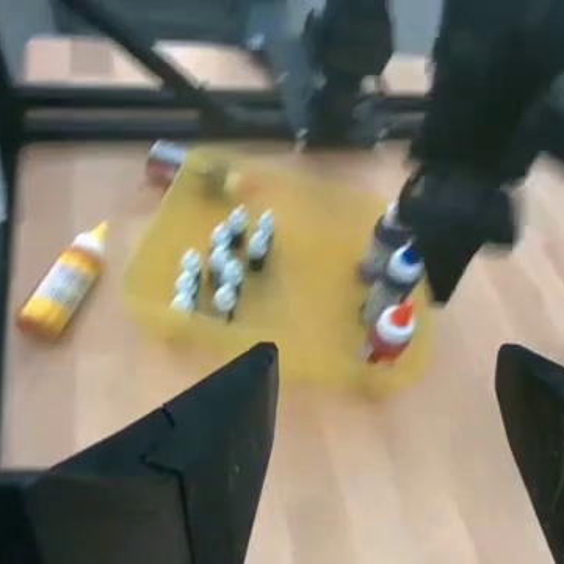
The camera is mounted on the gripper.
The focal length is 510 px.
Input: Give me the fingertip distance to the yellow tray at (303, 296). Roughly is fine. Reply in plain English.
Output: Looks like 0.40m.
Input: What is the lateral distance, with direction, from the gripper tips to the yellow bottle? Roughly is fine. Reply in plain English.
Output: Estimate: 0.25m left.
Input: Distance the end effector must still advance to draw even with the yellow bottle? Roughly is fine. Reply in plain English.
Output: Around 0.27m forward.
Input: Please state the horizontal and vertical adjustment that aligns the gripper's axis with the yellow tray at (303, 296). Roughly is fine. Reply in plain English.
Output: Go 0.06m left and 0.14m down.
